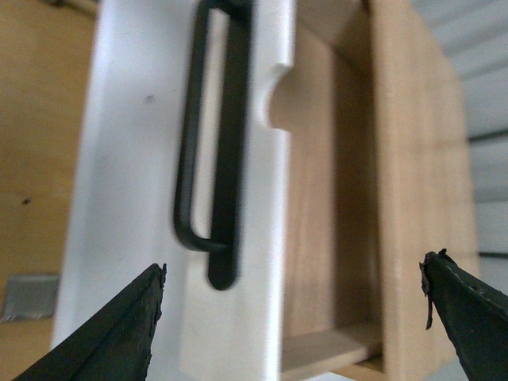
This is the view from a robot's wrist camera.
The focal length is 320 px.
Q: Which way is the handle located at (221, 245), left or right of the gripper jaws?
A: left
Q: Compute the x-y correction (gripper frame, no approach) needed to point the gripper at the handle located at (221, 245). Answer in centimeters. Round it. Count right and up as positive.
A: [-3, -4]
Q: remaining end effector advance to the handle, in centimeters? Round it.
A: 6
